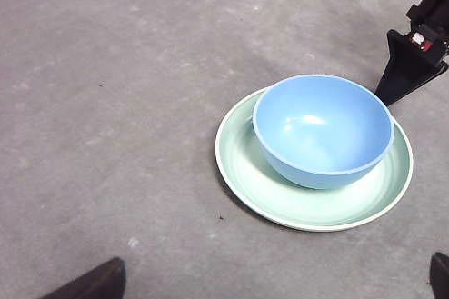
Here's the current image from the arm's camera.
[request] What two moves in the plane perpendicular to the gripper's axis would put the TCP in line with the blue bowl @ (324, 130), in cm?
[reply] 5 cm right, then 5 cm down
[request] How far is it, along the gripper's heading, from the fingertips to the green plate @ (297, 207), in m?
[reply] About 0.25 m
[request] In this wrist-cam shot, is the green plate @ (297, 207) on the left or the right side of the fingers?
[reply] Right
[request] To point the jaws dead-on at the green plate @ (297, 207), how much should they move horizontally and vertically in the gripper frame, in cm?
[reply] 2 cm right, then 10 cm down
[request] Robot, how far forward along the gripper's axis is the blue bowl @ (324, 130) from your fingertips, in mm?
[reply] About 341 mm
